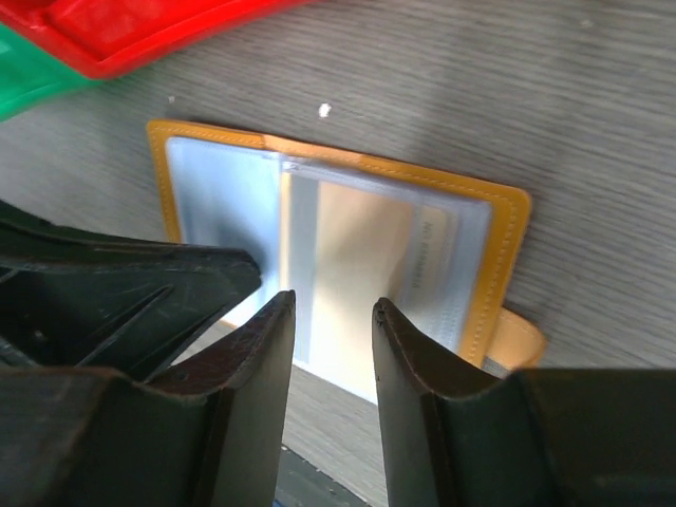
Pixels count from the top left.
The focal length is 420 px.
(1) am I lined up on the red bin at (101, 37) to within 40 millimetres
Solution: No.
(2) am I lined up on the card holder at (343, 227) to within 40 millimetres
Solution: Yes.
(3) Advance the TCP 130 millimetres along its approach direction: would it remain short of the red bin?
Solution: No.
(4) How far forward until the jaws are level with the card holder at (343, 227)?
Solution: 24 millimetres.
